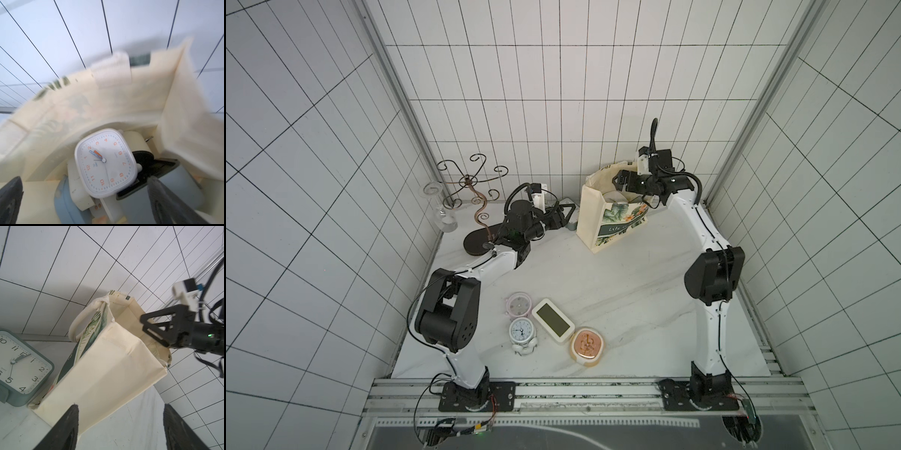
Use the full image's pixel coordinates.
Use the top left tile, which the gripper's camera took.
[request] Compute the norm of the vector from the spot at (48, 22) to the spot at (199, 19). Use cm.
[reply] 19.1 cm
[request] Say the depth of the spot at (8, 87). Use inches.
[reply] 13.4 in
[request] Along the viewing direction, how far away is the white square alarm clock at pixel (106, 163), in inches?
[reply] 7.3 in
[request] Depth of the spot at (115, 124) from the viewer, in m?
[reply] 0.222 m
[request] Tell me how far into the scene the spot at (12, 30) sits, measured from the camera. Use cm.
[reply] 18.1 cm
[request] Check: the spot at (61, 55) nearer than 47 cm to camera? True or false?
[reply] true
